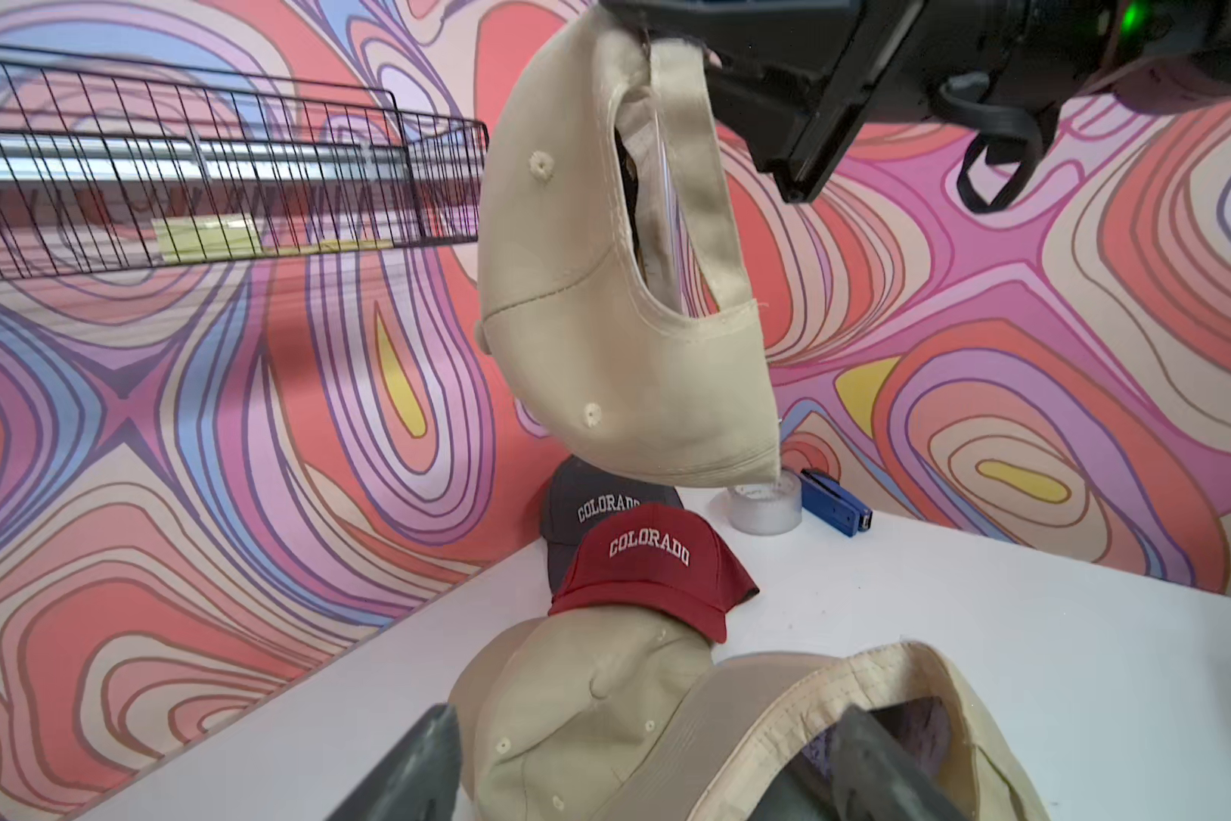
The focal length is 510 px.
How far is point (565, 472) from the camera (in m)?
0.667
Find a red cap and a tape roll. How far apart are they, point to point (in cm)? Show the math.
Red cap: pixel (654, 559), depth: about 48.5 cm
Tape roll: pixel (765, 512), depth: about 65.0 cm
Gap across the image: about 14.9 cm
Depth gap = 65.0 - 48.5 = 16.5 cm
Straight-line distance = sqrt(gap across the image^2 + depth gap^2) = sqrt(14.9^2 + 16.5^2) = 22.2 cm
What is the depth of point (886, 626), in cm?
48.7
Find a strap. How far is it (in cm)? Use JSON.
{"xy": [679, 83], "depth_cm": 16.4}
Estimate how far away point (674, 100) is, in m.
0.164
